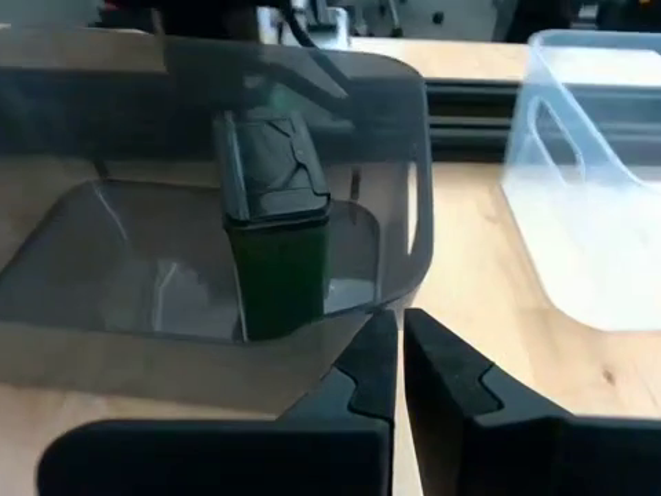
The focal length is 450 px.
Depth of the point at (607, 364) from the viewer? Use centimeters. 18.5 centimeters.
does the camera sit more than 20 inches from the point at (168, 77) No.
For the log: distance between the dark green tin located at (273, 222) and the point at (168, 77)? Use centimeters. 13.7 centimeters.
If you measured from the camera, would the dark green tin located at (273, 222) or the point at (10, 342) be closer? The dark green tin located at (273, 222).
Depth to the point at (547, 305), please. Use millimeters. 207 millimeters.
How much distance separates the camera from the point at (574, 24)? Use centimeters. 159.1 centimeters.
